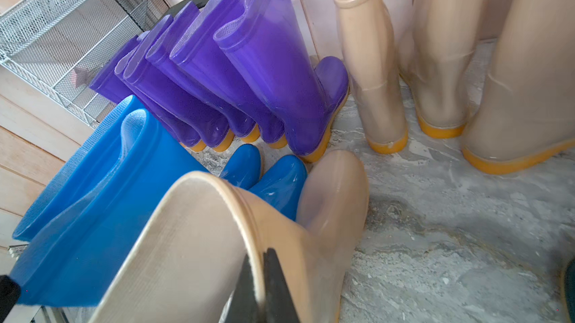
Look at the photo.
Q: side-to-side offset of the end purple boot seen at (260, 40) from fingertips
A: 0.4cm to the left.
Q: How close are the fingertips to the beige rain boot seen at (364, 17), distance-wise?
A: Roughly 19.5cm.
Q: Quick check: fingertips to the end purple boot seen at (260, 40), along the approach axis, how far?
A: Roughly 20.9cm.
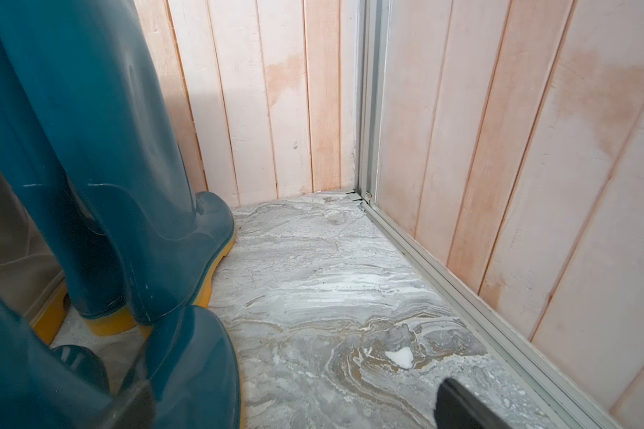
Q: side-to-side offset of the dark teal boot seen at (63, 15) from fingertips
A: 12.3cm to the left.
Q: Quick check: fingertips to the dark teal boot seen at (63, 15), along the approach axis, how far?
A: Roughly 12.0cm.
